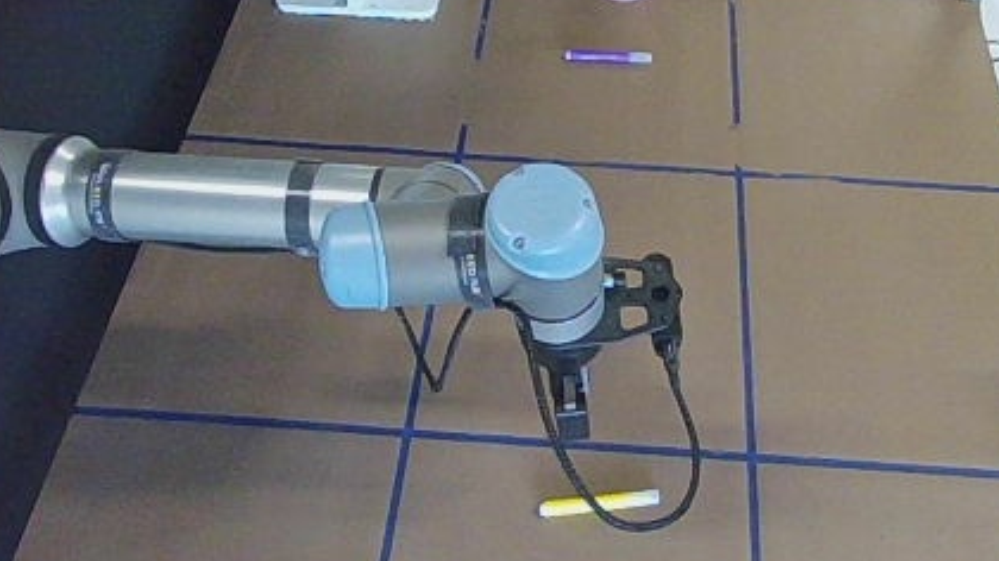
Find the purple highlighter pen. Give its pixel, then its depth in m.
(574, 53), 1.360 m
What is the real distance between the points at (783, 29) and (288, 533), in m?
1.004
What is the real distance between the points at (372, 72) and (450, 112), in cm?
14.8
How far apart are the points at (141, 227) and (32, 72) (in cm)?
45.7
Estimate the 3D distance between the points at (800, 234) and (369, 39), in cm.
72.5
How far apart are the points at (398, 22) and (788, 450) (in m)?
0.868
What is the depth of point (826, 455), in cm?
100.8
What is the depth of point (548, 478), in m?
0.994
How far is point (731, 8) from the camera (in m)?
1.430
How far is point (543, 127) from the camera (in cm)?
128.2
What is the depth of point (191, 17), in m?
1.484
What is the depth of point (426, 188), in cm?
66.4
